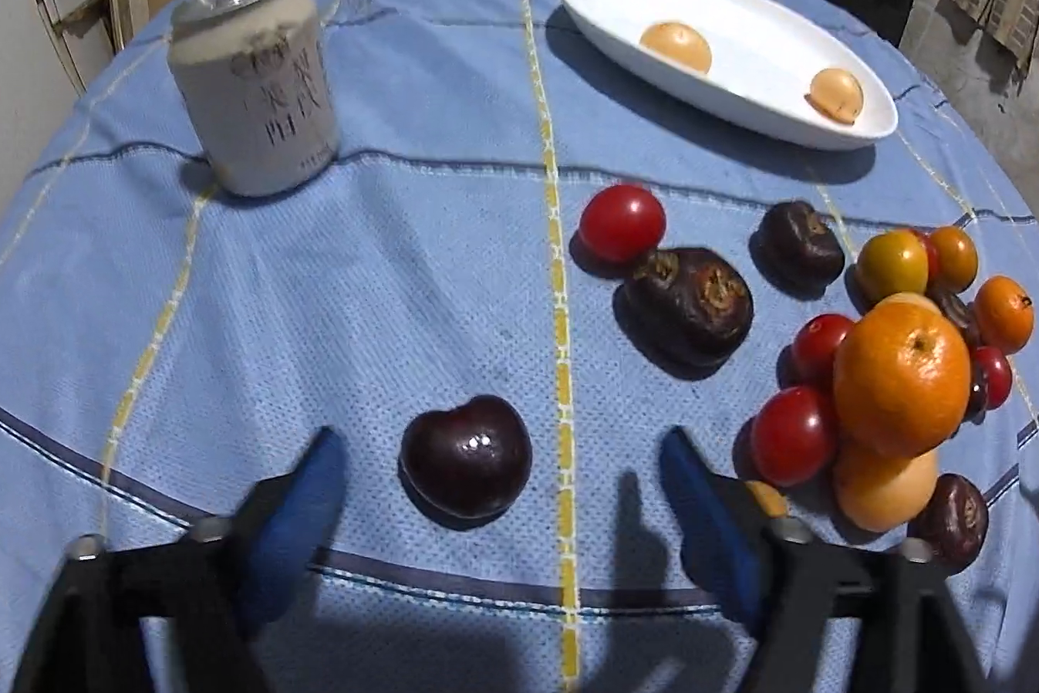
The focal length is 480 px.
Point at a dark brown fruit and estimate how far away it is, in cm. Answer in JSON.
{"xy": [466, 458], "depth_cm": 11.0}
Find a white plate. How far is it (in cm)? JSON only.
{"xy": [770, 55], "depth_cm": 29.9}
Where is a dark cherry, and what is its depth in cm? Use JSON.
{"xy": [689, 302], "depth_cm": 14.1}
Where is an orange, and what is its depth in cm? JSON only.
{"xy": [902, 364], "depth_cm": 9.0}
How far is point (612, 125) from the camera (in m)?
0.224
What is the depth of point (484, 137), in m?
0.213
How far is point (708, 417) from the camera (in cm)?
14.5
